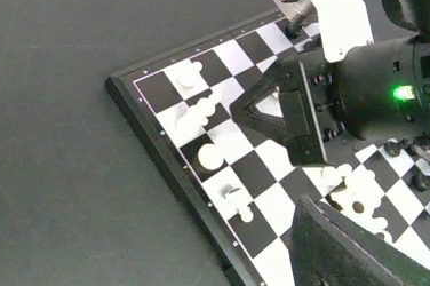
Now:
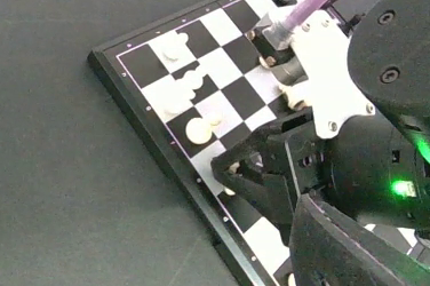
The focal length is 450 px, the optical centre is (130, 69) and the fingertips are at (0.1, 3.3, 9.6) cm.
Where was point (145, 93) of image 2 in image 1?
[160, 118]
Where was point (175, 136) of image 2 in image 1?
[188, 161]
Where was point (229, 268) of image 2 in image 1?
out of view
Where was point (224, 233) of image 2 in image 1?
[234, 258]
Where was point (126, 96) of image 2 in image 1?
[141, 121]
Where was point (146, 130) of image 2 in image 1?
[160, 155]
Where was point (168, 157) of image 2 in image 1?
[181, 181]
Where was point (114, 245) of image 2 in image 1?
[127, 264]
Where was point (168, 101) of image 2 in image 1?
[182, 127]
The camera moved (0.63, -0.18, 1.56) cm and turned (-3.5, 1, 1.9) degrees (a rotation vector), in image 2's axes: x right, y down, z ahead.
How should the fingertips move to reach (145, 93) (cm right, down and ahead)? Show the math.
In image 1: (160, 118)
Lens distortion: small
Corrected for the turn = (160, 118) rotated by (3.5, -1, -1.9) degrees = (153, 89)
Parallax in x = 153 - 145 = 8 px, too small to triangulate
Estimated depth ≈ 33.9 cm
Right of the camera = (x - centre x) · depth / focal length = (145 - 130) · 33.9 / 450 = 1.1 cm
Down from the camera = (y - centre y) · depth / focal length = (93 - 69) · 33.9 / 450 = 1.8 cm
From the fingertips = (right, down, depth) - fingertips = (1.1, 1.8, 33.9) - (0.1, 3.3, 9.6) = (1.0, -1.5, 24.3) cm
Is that point where the fingertips would close? no
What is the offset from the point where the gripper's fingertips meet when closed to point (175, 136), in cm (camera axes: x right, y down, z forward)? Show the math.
In image 1: (188, 161)
Lens distortion: small
Corrected for the turn = (188, 161) rotated by (3.5, -1, -1.9) degrees = (182, 131)
Parallax in x = 182 - 175 = 7 px, too small to triangulate
Estimated depth ≈ 32.9 cm
Right of the camera = (x - centre x) · depth / focal length = (175 - 130) · 32.9 / 450 = 3.3 cm
Down from the camera = (y - centre y) · depth / focal length = (136 - 69) · 32.9 / 450 = 4.9 cm
From the fingertips = (right, down, depth) - fingertips = (3.3, 4.9, 32.9) - (0.1, 3.3, 9.6) = (3.2, 1.6, 23.3) cm
Is that point where the fingertips would close? no
